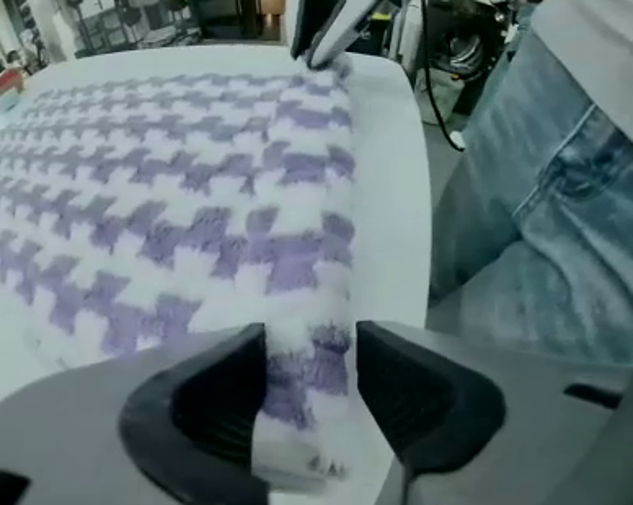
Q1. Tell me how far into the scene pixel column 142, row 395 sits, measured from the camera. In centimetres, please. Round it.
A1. About 5cm.

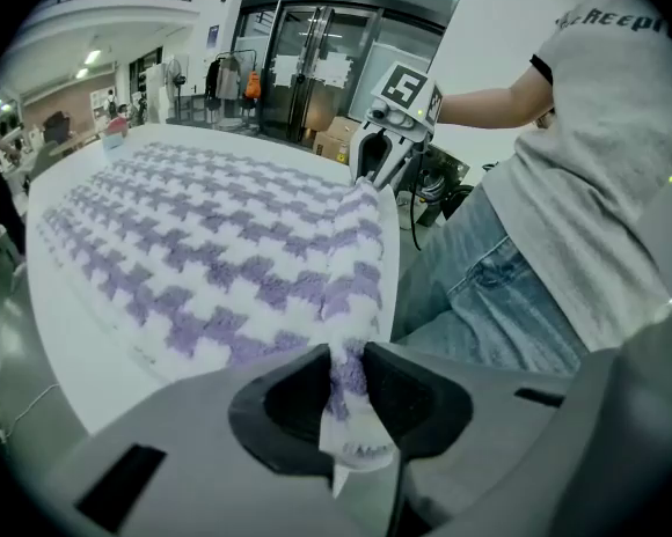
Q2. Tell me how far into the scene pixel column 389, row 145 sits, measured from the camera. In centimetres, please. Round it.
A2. About 21cm.

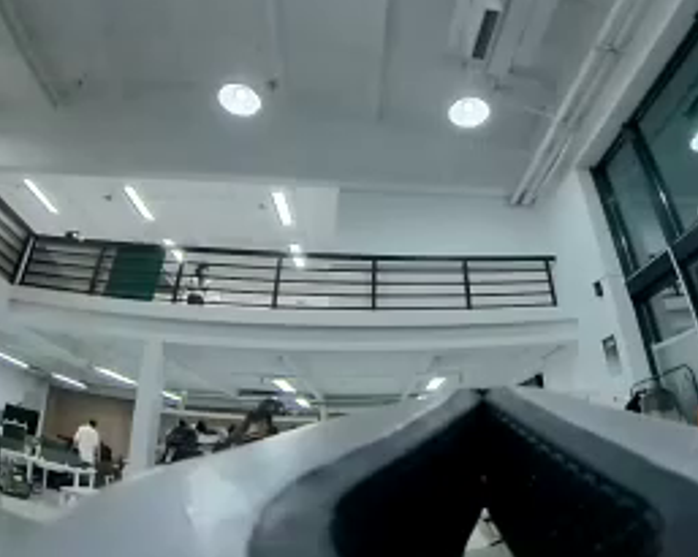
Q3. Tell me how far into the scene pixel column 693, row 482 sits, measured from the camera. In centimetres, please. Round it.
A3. About 5cm.

